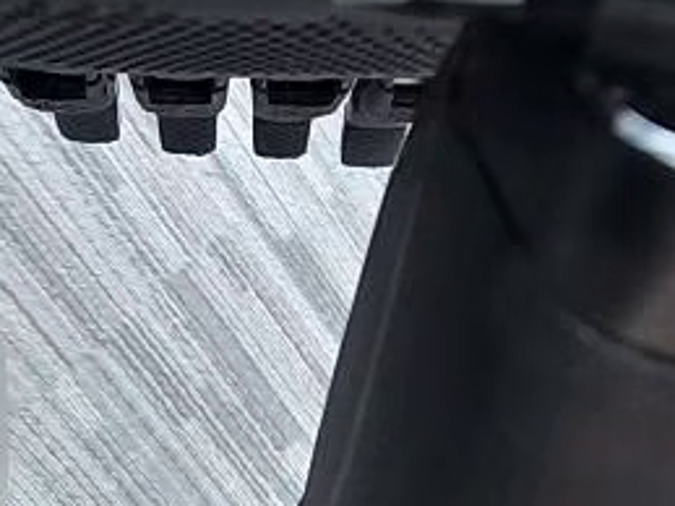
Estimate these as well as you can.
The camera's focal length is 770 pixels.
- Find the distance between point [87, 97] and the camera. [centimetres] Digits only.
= 11.9
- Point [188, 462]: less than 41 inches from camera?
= Yes.
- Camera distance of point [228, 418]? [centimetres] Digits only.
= 68.9
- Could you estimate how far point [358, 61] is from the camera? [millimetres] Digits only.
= 77
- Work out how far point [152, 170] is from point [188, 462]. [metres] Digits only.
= 0.255
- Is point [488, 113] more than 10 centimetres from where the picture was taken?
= No.
